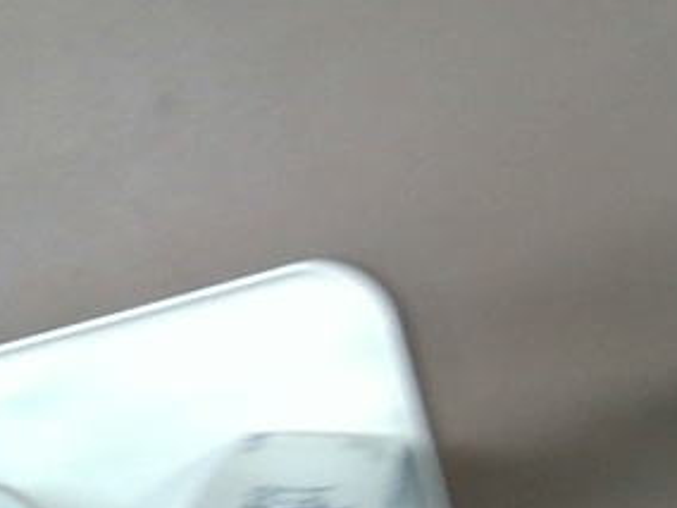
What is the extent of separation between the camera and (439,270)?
1.257 ft

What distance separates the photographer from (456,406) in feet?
1.27

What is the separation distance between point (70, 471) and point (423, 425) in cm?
16.1

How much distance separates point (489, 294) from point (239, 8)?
153mm

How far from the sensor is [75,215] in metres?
0.40

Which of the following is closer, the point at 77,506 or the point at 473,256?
the point at 473,256

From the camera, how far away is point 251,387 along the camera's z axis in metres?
0.39

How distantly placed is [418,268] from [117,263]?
12.8 cm

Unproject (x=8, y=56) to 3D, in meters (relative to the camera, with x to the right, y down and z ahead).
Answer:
(-0.138, -0.082, 0.396)

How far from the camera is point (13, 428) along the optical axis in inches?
16.13

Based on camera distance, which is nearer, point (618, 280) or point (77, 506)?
point (618, 280)

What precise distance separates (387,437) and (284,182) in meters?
0.12

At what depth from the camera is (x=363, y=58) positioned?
0.38m

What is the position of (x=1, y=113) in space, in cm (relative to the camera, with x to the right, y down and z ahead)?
(-14.3, -5.9, 39.8)

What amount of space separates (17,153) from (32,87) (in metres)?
0.03

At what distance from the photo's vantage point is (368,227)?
0.39 m

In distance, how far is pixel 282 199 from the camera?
0.39 m

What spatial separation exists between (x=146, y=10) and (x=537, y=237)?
0.18 metres

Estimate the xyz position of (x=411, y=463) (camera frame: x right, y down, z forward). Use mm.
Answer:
(31, 89, 385)

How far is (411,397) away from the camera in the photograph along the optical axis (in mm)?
382
